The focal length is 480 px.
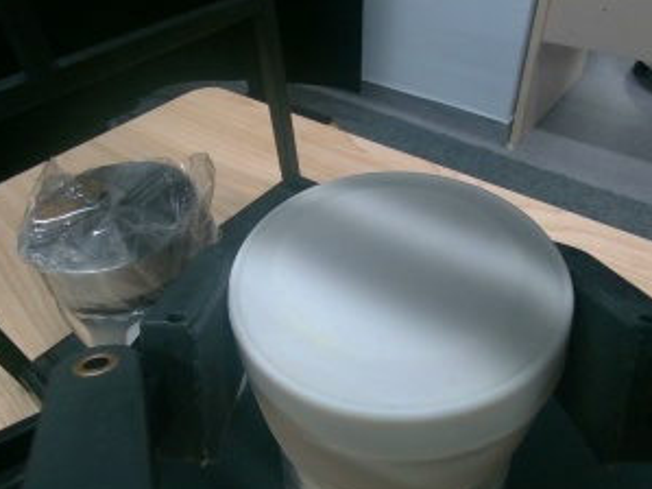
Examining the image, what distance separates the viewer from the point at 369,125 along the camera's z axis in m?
1.802

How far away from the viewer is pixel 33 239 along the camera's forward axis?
146 mm

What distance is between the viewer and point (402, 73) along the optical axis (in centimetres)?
168.5

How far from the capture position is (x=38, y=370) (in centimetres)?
24.2

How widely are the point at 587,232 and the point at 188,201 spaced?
0.836 ft

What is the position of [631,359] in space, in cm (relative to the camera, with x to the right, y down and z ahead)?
(4.6, 1.7, 6.9)

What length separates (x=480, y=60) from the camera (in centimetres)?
147.6

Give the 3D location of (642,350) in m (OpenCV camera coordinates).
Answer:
(0.047, 0.016, 0.068)

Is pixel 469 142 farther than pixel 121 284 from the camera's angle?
Yes

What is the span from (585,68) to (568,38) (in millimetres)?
891

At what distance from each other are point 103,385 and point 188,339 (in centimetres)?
1.3

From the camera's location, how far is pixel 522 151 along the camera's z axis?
5.220 ft

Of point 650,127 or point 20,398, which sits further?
point 650,127

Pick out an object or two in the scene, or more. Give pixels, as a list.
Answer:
- white-lidded jar (404, 304)

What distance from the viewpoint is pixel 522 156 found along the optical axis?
157.7 centimetres

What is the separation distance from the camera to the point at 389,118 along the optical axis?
1827 mm

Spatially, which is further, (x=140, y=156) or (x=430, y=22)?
(x=430, y=22)

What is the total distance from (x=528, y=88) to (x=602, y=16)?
295mm
